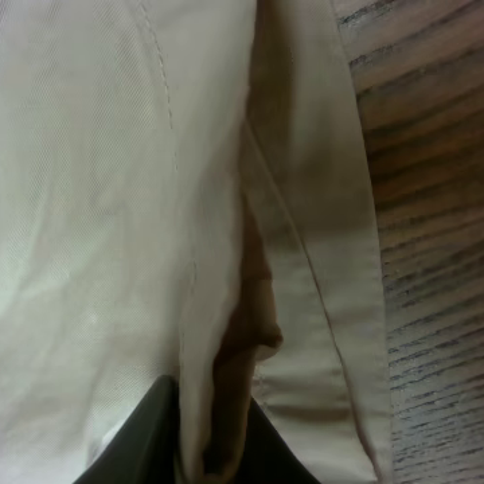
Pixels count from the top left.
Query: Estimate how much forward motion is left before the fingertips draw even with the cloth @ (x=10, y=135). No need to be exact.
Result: About 3 in along the axis.
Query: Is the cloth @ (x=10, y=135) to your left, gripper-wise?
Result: Yes.
